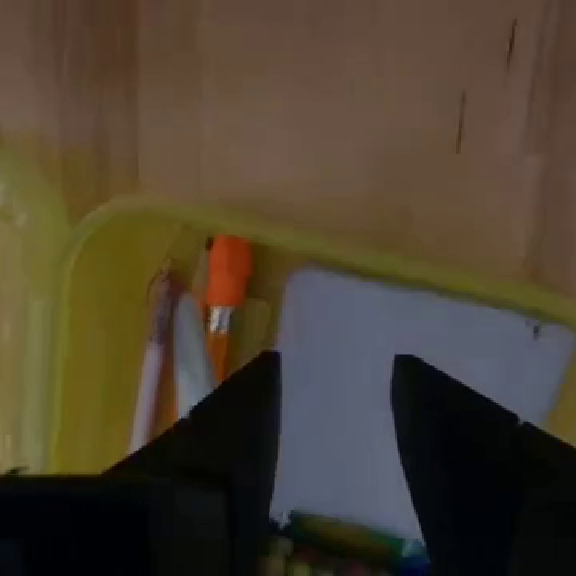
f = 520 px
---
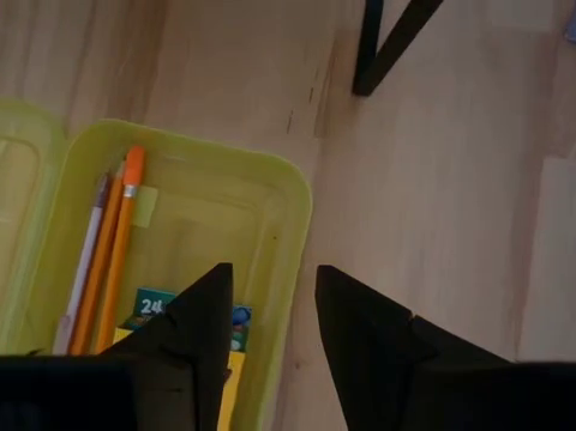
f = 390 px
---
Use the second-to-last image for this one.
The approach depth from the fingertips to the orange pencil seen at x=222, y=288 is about 2 in.
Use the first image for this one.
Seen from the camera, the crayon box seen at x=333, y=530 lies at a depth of 6 in.
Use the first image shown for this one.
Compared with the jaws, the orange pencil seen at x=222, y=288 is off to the left.
